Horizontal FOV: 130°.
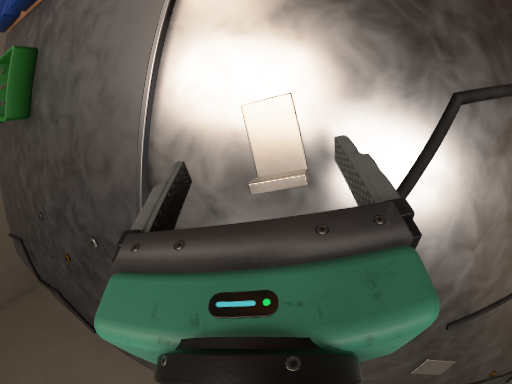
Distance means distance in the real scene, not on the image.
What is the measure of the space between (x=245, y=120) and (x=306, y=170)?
0.267 ft

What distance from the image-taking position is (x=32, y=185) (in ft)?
1.427

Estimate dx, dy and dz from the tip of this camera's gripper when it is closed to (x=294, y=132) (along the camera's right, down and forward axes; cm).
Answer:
(3.6, -3.5, 5.3)

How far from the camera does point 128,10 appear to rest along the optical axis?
9.44 inches

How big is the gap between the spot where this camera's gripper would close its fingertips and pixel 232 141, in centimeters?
8.5

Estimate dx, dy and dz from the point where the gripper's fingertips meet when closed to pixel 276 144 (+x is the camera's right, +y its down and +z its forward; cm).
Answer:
(1.8, -2.4, 6.1)

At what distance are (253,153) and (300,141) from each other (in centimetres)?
5.0

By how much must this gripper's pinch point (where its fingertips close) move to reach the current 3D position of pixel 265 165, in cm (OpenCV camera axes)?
(0.7, -0.3, 7.0)

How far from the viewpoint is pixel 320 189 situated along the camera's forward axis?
0.748ft

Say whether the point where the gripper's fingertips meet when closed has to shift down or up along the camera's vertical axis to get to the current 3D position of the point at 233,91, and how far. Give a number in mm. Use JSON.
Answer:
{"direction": "up", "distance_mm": 82}

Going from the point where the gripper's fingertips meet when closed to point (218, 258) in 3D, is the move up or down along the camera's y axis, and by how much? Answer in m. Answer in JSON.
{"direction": "down", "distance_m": 0.045}

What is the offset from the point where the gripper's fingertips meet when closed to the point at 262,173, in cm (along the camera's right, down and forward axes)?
(0.4, 0.5, 7.3)

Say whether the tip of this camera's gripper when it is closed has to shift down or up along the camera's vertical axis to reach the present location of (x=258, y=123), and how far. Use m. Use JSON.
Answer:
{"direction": "up", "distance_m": 0.046}

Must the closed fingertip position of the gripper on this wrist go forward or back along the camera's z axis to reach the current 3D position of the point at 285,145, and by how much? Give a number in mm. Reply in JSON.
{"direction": "forward", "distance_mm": 59}

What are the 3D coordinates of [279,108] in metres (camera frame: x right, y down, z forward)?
(0.023, -0.083, 0.214)

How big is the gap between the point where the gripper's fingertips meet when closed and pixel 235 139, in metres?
0.083

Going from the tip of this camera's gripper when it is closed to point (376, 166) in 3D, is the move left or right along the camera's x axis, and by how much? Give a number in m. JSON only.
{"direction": "right", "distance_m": 0.065}

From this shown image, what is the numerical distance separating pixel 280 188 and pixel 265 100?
0.300 feet

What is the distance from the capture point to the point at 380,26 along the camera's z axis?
0.540 ft

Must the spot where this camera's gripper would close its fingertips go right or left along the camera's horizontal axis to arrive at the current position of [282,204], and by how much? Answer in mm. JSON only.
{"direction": "right", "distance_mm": 26}
